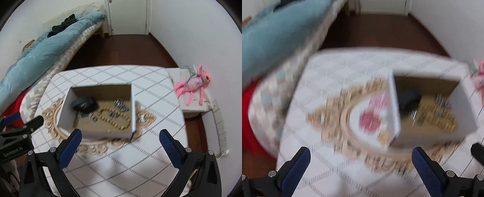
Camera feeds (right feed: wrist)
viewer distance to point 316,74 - 12 inches.
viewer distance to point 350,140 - 8 inches.
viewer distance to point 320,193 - 6 inches.
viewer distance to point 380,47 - 44 inches.
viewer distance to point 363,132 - 9 inches.
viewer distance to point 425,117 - 9 inches.
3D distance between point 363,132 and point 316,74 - 8 inches.
